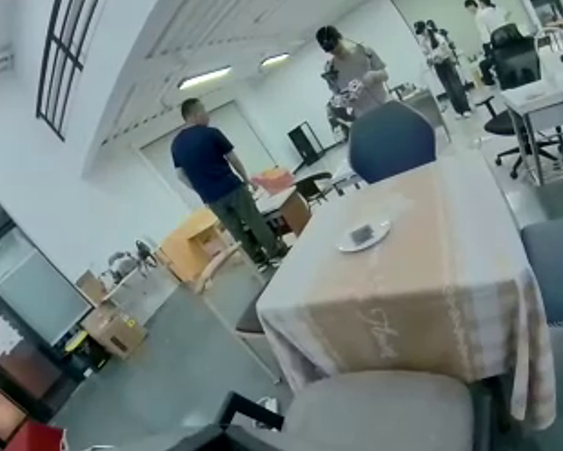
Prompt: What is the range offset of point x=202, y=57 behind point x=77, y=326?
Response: 0.65 meters

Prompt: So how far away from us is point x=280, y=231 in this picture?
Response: 2.78 meters

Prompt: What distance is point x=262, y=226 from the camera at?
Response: 2.65 meters

